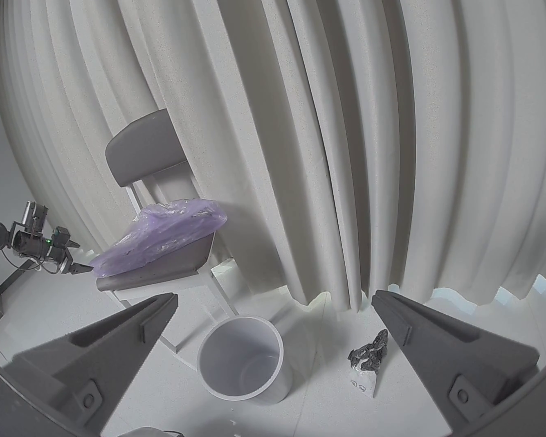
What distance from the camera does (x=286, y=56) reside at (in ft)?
1.014

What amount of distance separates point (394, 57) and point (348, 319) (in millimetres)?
788

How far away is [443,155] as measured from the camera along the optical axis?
355mm

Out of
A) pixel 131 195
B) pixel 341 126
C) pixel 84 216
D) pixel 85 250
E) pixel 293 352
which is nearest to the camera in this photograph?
pixel 341 126

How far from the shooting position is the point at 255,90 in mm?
391

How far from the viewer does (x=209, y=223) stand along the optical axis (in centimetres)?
58.5

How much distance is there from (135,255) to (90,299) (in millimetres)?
1146

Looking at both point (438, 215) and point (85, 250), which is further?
point (85, 250)

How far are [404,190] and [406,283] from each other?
343mm

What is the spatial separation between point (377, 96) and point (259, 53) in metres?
0.256

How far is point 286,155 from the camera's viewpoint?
0.499 meters

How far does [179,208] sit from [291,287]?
479mm

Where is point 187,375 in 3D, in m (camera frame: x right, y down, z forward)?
(-0.309, 0.587, 0.660)

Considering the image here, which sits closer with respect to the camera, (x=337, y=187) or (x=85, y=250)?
(x=337, y=187)

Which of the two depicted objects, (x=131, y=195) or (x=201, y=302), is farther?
(x=201, y=302)

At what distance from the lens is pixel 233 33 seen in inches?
12.48

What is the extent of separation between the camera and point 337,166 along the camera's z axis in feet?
1.327

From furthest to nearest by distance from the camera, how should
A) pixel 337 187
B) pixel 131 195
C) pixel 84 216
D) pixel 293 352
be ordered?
pixel 84 216 → pixel 131 195 → pixel 293 352 → pixel 337 187

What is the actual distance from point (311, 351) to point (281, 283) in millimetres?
303

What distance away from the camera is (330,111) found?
0.347 m

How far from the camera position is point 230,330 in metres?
0.575

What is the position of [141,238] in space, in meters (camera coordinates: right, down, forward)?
(-0.346, 0.060, 0.505)

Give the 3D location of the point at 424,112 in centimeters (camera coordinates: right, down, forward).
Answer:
(30.6, -20.4, 33.2)
